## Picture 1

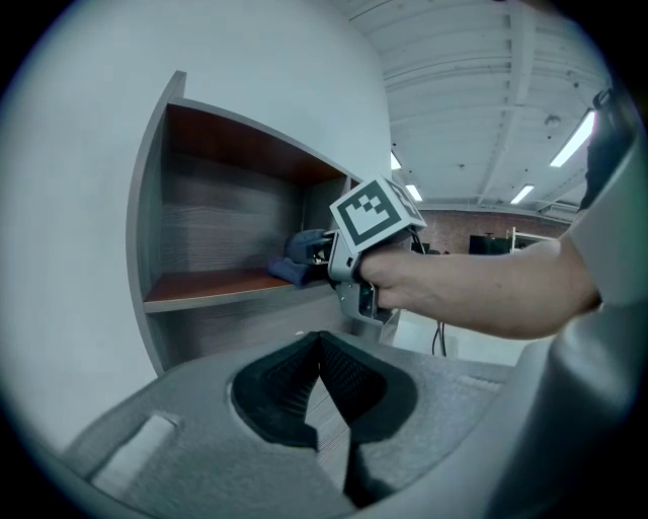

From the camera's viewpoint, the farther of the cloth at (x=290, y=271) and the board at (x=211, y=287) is the cloth.
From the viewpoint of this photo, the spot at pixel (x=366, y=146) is 591mm away.
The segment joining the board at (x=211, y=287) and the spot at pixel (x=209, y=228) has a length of 131mm.
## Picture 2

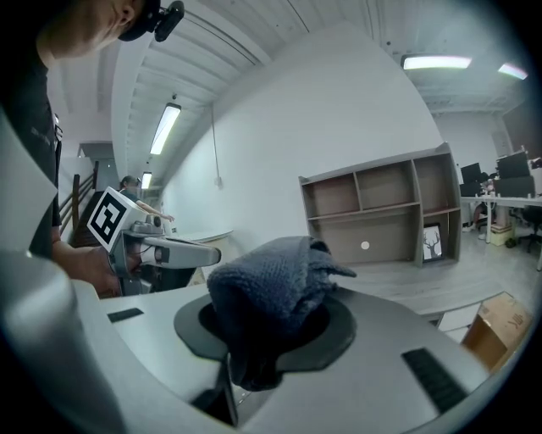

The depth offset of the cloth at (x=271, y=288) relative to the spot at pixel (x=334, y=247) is -754mm.
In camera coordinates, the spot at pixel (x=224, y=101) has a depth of 1350mm.
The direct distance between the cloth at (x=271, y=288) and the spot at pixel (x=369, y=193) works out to 861mm.
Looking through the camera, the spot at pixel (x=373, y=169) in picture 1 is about 660mm away.
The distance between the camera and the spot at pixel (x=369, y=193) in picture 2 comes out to 648mm.
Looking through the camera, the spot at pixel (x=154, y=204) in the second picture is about 3855mm away.
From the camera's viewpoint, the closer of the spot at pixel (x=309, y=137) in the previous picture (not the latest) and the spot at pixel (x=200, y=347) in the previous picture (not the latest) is the spot at pixel (x=200, y=347) in the previous picture (not the latest).
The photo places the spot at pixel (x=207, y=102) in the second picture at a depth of 1500mm.
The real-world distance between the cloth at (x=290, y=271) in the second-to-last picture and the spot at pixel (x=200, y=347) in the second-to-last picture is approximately 250mm.
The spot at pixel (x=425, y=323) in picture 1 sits 774mm from the camera.
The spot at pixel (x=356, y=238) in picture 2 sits 719mm from the camera.
